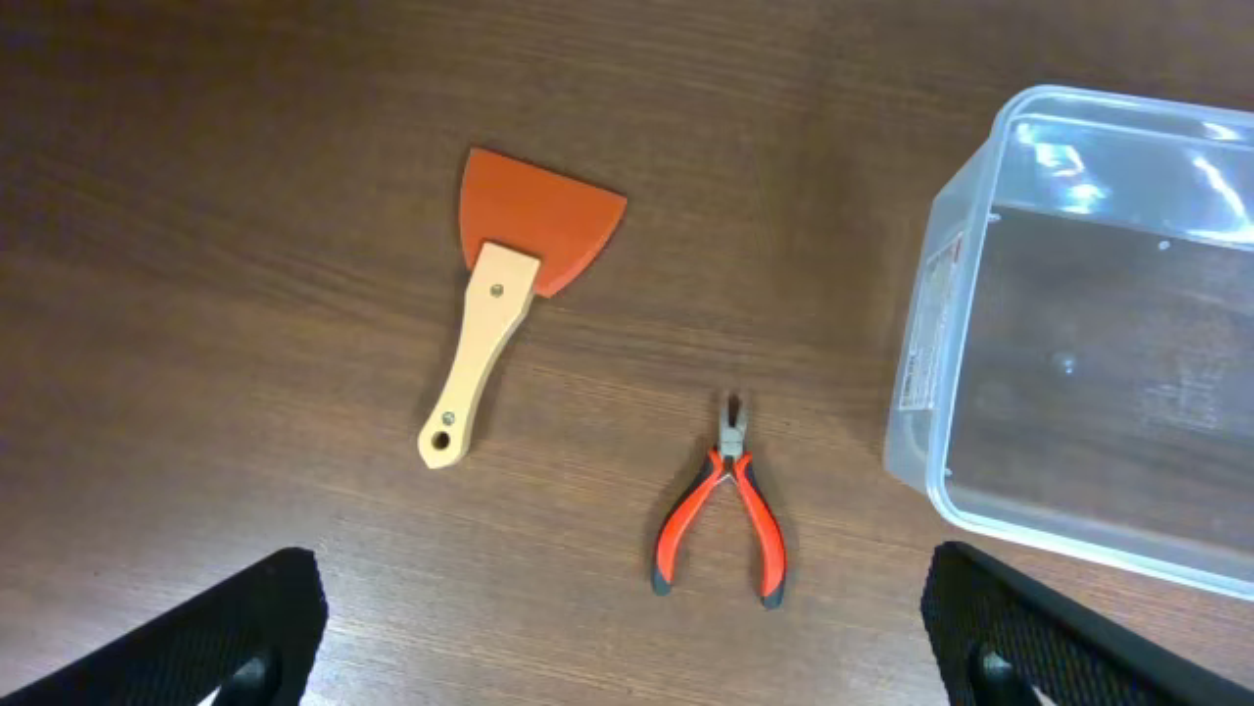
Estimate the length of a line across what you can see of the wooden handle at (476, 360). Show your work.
True span ≈ 12.5 cm
Opposite edges: (442, 465), (513, 251)
Apparent span = sqrt((513 - 442)^2 + (465 - 251)^2) = 225 px
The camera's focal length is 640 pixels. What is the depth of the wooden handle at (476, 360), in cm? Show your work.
Distance = focal length * true span / apparent span = 640 * 12.5 / 225 = 35.6 cm
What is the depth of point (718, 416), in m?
0.356
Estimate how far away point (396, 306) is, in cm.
37.8
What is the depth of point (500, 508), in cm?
36.2
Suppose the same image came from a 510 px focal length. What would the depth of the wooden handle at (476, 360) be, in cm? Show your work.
Distance = focal length * true span / apparent span = 510 * 12.5 / 225 = 28.3 cm
